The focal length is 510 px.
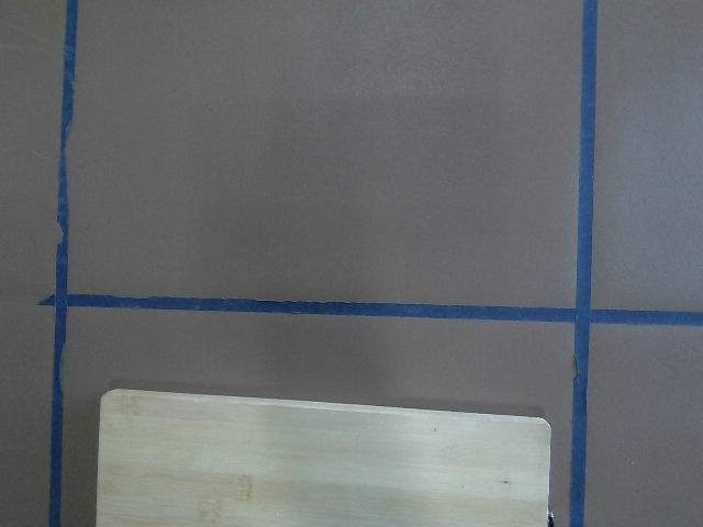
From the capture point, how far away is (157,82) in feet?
1.329

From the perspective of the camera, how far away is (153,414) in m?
0.385

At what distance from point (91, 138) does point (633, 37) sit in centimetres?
42.4

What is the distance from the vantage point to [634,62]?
37.2cm

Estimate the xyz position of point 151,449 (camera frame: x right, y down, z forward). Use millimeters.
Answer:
(-153, 142, 384)

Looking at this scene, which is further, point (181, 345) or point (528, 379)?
point (181, 345)

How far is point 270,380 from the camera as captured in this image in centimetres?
39.3

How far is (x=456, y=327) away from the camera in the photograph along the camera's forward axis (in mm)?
381

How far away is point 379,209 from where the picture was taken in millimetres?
387

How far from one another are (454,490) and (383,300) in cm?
14.5

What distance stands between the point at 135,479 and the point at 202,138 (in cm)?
26.7

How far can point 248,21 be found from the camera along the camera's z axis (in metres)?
0.399

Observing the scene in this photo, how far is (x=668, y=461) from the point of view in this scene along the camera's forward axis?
0.365 m

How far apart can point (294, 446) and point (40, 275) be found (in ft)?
0.815

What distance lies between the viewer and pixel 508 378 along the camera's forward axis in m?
0.376

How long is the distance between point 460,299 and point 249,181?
0.610 feet

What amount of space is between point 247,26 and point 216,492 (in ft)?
1.176

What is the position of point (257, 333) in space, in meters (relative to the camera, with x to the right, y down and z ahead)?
(-0.074, 0.055, 0.394)

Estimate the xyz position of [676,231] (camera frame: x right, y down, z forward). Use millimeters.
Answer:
(234, -22, 367)
